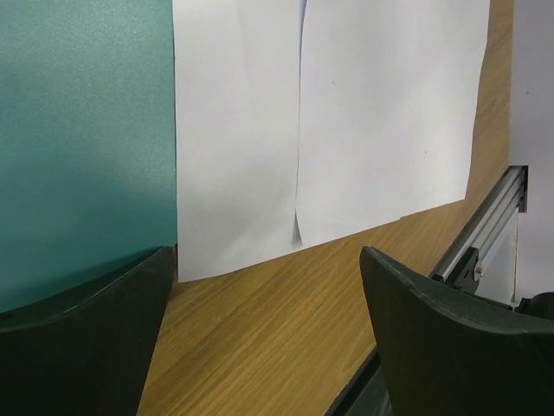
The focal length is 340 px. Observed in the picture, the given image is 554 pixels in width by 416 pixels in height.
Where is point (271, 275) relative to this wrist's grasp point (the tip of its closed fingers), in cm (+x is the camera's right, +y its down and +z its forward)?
(0.2, 1.8, 5.1)

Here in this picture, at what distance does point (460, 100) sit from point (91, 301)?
0.380m

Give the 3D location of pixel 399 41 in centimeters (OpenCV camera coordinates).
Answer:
(9.0, -12.8, 25.3)

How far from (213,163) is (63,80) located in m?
0.066

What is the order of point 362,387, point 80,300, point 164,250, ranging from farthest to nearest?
point 362,387 > point 164,250 > point 80,300

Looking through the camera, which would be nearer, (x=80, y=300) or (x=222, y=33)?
(x=80, y=300)

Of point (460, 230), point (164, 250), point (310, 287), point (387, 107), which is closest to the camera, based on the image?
point (164, 250)

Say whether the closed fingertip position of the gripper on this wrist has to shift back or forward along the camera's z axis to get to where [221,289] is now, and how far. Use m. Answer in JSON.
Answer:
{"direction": "forward", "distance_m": 0.027}

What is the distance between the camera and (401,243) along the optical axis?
31.0 centimetres

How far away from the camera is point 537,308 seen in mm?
333

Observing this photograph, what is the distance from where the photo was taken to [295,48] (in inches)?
7.24

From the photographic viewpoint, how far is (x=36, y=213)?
116 millimetres

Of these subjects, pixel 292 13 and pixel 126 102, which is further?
pixel 292 13

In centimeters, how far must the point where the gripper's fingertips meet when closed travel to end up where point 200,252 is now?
3.5

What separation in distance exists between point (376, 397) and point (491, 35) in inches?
16.26

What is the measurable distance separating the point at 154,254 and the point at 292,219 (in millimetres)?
90

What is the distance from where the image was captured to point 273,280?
202mm

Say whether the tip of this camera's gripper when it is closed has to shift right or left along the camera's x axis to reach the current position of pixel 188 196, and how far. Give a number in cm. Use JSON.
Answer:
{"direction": "left", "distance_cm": 3.5}

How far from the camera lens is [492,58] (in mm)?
400

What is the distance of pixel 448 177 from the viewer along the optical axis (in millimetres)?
361

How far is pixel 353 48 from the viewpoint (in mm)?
217

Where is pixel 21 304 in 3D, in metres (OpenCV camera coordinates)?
(-0.090, 0.032, 0.117)

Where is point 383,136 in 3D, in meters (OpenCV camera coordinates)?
(0.079, -0.058, 0.258)

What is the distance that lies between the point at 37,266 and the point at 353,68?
7.99 inches

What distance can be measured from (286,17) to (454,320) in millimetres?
166

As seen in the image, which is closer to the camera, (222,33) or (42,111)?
(42,111)

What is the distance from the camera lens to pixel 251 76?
167 millimetres
